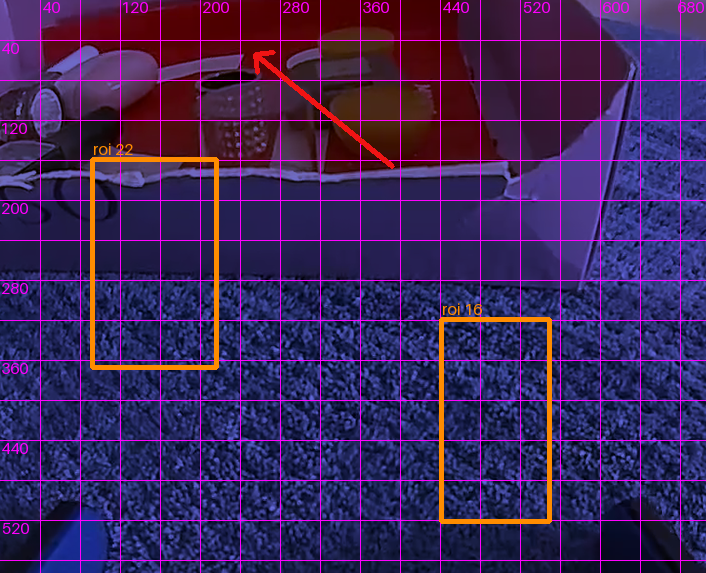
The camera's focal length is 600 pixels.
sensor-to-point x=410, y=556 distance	11 cm
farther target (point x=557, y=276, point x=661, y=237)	Point x=661, y=237
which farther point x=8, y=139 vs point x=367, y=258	Point x=8, y=139
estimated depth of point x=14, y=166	18 cm
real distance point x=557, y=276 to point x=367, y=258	5 cm
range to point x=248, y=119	18 cm
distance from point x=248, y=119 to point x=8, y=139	13 cm
